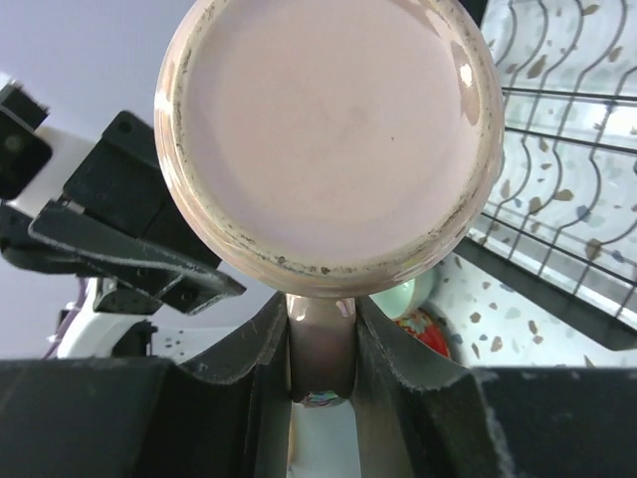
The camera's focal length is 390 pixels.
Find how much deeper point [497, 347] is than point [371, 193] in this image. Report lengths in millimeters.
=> 334 mm behind.
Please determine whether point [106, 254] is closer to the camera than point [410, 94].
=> no
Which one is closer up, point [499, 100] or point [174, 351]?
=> Point [499, 100] is closer to the camera.
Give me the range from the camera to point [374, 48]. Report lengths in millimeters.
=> Somewhere near 94 mm.
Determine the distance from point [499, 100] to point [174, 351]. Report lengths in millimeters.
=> roughly 586 mm
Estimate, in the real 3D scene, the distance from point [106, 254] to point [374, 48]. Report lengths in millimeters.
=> Around 187 mm, point to point.
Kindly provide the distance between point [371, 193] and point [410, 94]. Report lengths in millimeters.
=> They're about 26 mm apart.
